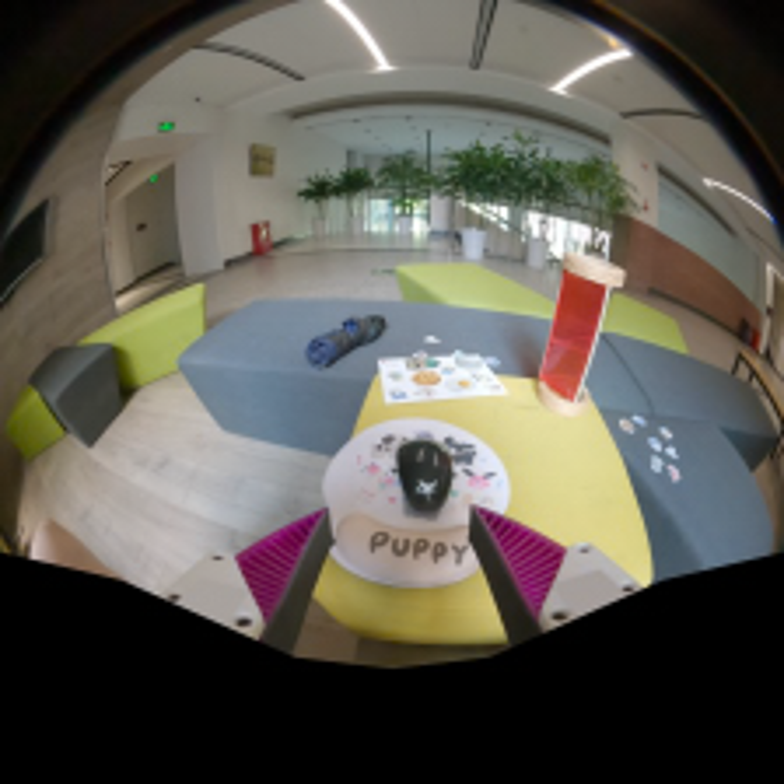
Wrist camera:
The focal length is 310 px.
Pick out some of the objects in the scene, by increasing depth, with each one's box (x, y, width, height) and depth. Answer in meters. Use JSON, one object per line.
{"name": "black computer mouse", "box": [396, 441, 56, 73], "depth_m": 0.318}
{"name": "red cylindrical lamp", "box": [539, 252, 87, 164], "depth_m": 0.353}
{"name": "blue folded umbrella", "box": [304, 315, 81, 53], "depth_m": 0.653}
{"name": "lime green bench", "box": [396, 262, 294, 92], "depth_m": 1.193}
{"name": "green potted plant", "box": [567, 154, 73, 105], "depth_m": 2.688}
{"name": "red fire extinguisher box", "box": [252, 220, 21, 36], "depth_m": 4.470}
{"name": "green potted plant", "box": [374, 154, 56, 80], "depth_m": 4.985}
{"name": "green potted plant", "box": [332, 168, 42, 66], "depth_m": 5.128}
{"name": "green potted plant", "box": [298, 172, 38, 66], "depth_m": 5.201}

